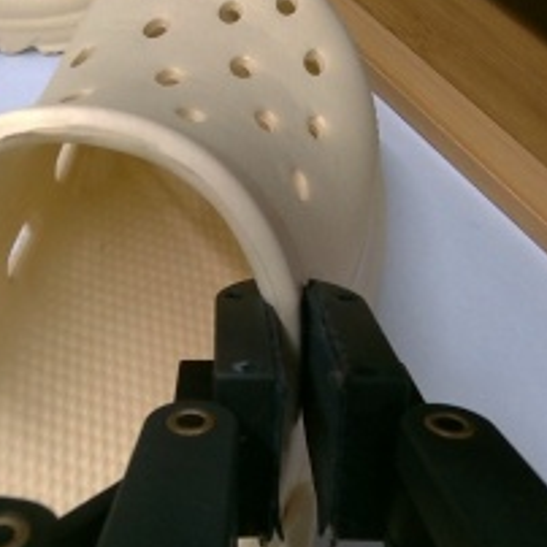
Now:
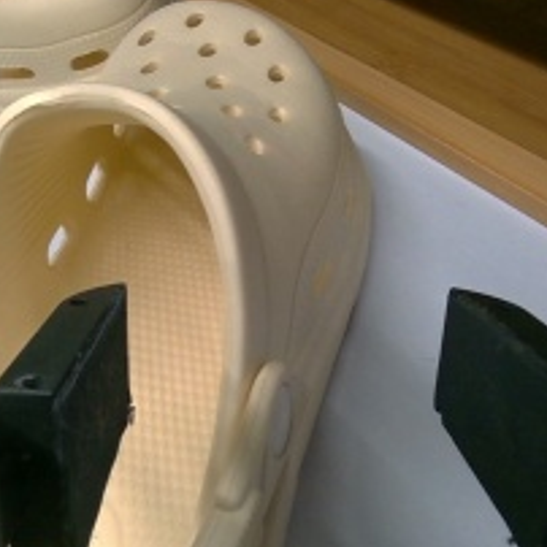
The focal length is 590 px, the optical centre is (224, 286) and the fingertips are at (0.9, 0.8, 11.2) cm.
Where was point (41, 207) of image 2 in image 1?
[5, 212]
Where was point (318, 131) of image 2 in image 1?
[358, 152]
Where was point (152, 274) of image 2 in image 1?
[133, 292]
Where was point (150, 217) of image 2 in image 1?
[131, 210]
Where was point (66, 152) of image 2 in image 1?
[43, 147]
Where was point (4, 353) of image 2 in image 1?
out of view
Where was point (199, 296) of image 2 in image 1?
[188, 328]
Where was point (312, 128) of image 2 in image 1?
[353, 148]
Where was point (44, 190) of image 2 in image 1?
[10, 194]
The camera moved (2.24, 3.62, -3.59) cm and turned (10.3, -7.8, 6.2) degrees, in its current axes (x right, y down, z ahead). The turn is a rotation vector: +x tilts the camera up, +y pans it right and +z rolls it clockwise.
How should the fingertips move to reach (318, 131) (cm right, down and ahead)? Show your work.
Same point in image 1: (358, 152)
Lens distortion: small
With the camera's turn undone = (358, 152) rotated by (-10.3, 7.8, -6.2) degrees = (431, 239)
Disparity in x = 431 - 318 = 113 px
Pixels from centre = 431 - 224 = 207 px
Depth = (focal length * move right - pixels from centre * move ahead) / disparity = (590 * 2.24 - 207 * (-3.59)) / 113 = (1321.6 - (-743.13)) / 113 = 2064.73 / 113 = 18.3 cm
Right of the camera = (x - centre x) * depth / focal length = (318 - 224) * 18.3 / 590 = 2.9 cm
Down from the camera = (y - centre y) * depth / focal length = (131 - 286) * 18.3 / 590 = -4.8 cm
Offset = (right, down, depth) - fingertips = (2.9, -4.8, 18.3) - (0.9, 0.8, 11.2) = (2.0, -5.6, 7.1) cm
Between the fingers? no
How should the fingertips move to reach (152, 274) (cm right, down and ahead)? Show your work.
Same point in image 1: (133, 292)
Lens distortion: small
With the camera's turn undone = (133, 292) rotated by (-10.3, 7.8, -6.2) degrees = (220, 404)
Disparity in y = 404 - 274 = 130 px
Pixels from centre = 404 - 286 = 118 px
Depth = (focal length * move down - pixels from centre * move ahead) / disparity = (590 * 3.62 - 118 * (-3.59)) / 130 = (2135.8 - (-423.62)) / 130 = 2559.42 / 130 = 19.7 cm
Right of the camera = (x - centre x) * depth / focal length = (152 - 224) * 19.7 / 590 = -2.4 cm
Down from the camera = (y - centre y) * depth / focal length = (274 - 286) * 19.7 / 590 = -0.4 cm
Offset = (right, down, depth) - fingertips = (-2.4, -0.4, 19.7) - (0.9, 0.8, 11.2) = (-3.3, -1.2, 8.5) cm
Between the fingers? no
